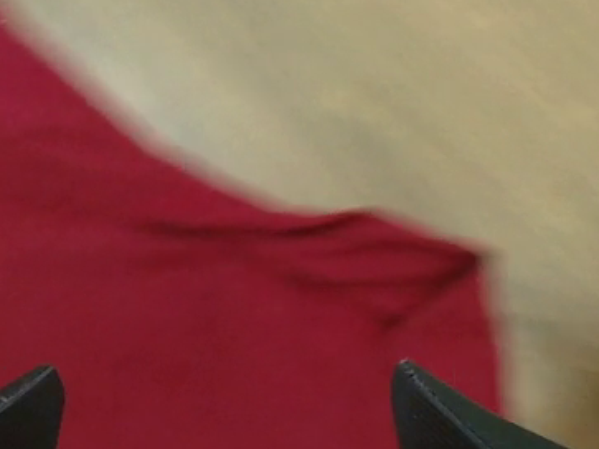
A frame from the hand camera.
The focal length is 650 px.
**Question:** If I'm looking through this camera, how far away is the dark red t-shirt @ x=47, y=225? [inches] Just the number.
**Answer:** 12

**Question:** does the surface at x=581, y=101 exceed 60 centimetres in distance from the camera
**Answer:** No.

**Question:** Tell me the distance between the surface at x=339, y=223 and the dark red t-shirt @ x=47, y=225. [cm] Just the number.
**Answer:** 14

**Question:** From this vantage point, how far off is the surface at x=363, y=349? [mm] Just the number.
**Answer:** 313

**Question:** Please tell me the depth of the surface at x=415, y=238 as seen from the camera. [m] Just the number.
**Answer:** 0.33

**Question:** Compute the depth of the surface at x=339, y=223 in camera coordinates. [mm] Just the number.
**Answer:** 324

